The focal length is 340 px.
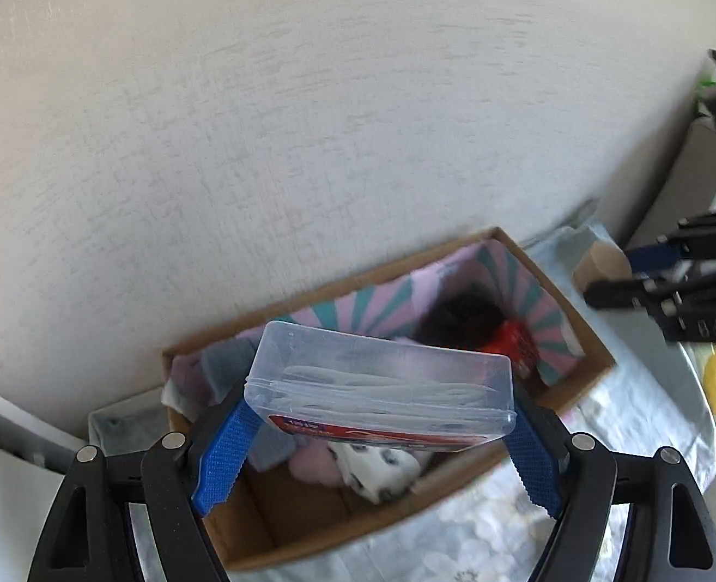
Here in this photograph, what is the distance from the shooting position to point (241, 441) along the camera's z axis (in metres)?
0.091

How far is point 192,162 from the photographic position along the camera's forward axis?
0.155 meters

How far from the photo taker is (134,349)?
231 millimetres

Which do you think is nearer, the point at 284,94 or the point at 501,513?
the point at 284,94

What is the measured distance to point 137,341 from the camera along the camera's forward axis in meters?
0.226

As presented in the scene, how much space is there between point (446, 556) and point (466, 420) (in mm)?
234

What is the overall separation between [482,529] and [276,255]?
0.287 meters

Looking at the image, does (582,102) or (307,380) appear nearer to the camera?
(307,380)

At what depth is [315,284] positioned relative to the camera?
265 mm

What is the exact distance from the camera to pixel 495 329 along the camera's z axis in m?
0.293

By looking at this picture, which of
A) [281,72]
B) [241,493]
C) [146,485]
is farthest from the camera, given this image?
[241,493]

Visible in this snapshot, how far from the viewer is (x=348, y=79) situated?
0.155 meters

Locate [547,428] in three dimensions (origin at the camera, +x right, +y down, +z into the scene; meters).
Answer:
(0.052, 0.038, 0.076)

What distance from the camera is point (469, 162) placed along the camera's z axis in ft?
0.767

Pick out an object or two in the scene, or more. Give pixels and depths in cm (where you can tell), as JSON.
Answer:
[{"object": "clear plastic case", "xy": [380, 388]}, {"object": "white textured wall", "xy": [271, 143], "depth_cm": 16.7}, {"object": "open cardboard box", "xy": [570, 388], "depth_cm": 21.7}]

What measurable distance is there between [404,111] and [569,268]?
326 millimetres

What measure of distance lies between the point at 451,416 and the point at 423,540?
0.750 ft

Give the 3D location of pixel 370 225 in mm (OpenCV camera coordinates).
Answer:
(9, -48, 244)
